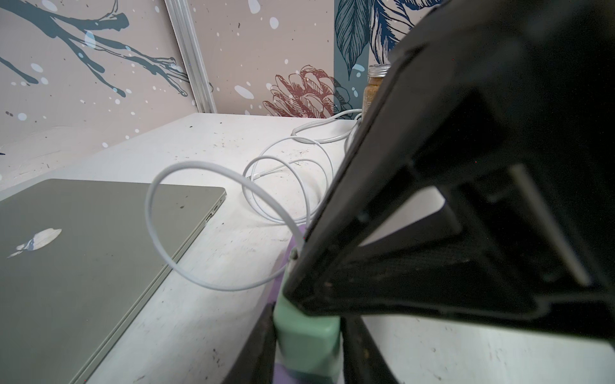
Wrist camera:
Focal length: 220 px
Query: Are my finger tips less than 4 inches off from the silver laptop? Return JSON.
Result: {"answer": false}
